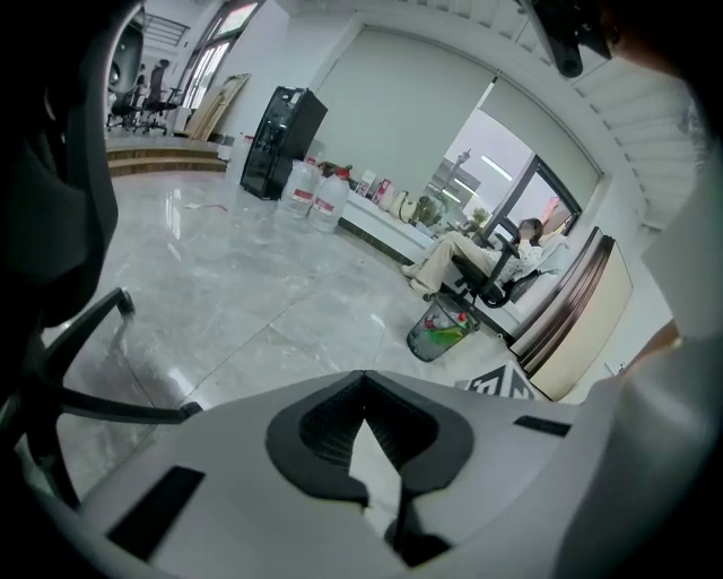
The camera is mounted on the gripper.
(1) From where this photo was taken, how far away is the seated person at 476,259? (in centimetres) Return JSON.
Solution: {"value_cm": 121.3}
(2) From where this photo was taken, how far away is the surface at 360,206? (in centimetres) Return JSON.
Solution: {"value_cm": 169.6}
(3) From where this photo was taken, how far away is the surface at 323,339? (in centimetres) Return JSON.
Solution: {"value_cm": 60.9}
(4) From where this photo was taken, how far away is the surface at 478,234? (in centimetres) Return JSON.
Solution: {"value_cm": 156.1}
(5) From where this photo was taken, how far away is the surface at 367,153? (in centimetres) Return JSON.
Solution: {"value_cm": 159.1}
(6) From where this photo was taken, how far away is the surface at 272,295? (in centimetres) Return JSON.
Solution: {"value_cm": 64.4}
